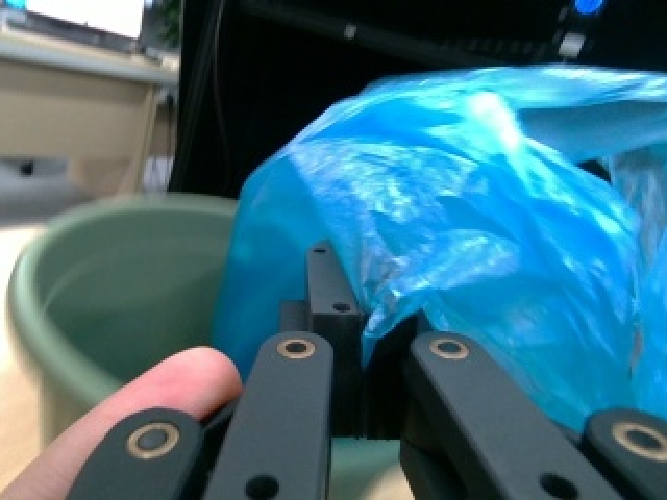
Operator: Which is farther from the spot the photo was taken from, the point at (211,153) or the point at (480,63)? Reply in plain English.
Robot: The point at (211,153).
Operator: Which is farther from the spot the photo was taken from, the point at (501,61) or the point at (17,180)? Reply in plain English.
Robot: The point at (17,180).
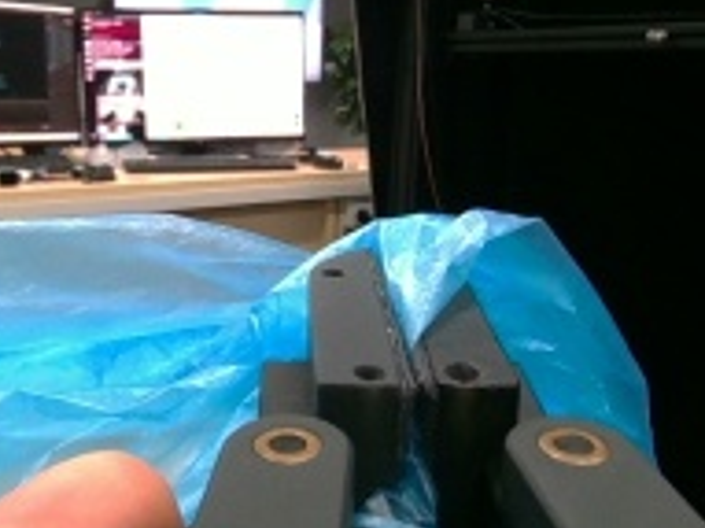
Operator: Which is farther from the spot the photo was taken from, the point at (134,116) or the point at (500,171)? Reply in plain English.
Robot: The point at (134,116).
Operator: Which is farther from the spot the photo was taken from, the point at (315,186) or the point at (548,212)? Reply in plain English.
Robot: The point at (315,186).
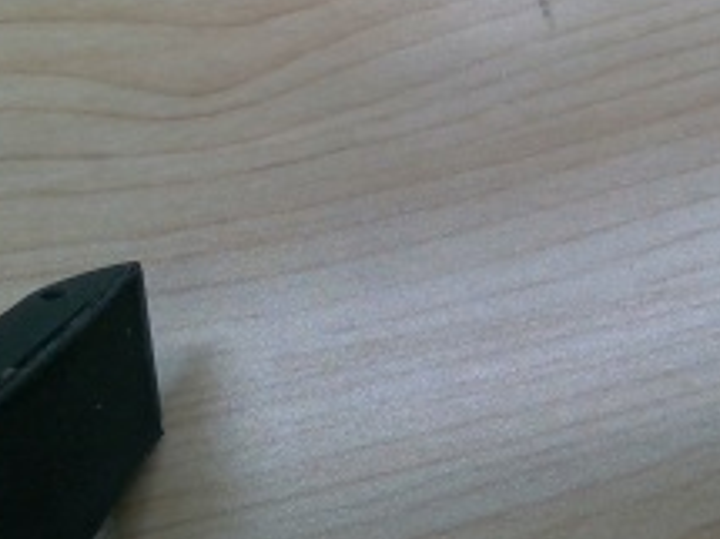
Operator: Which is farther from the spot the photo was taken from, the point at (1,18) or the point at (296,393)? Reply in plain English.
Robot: The point at (1,18).
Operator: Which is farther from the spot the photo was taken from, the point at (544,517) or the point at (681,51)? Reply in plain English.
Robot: The point at (681,51).
